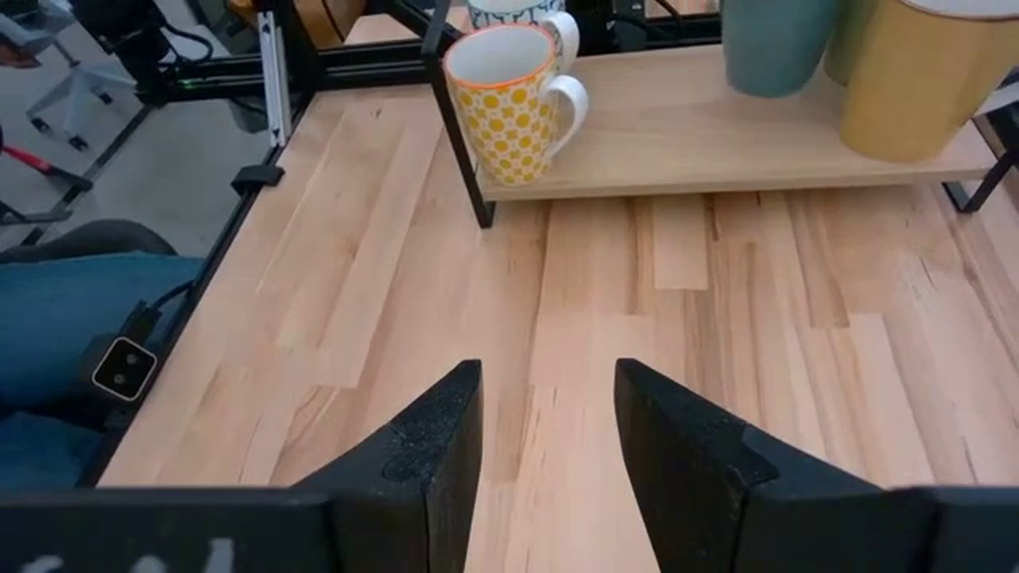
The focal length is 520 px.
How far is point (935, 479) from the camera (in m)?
0.313
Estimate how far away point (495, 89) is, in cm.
36.1
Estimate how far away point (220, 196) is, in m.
1.921
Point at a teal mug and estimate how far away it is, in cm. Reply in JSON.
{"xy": [782, 38], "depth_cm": 40.9}
